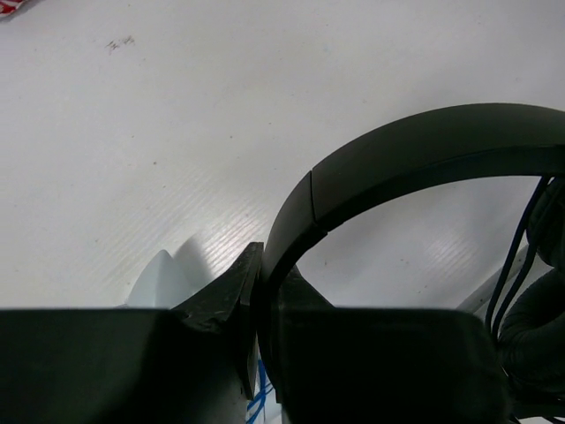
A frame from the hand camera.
Tell me how far into the scene point x=505, y=347 sits, measured from the camera.
=> Around 147 mm
Nearer to camera: point x=186, y=308, or point x=480, y=73?
=> Point x=186, y=308
How far does the camera sit from point x=339, y=222?
=> Around 78 mm
Given 100 mm, is point x=276, y=200 nearer the camera than that?
=> Nope
How far away from the viewer does point x=145, y=58 sit?
=> Around 315 mm
What's the distance to point x=213, y=105 from the camera position?
=> Around 314 mm
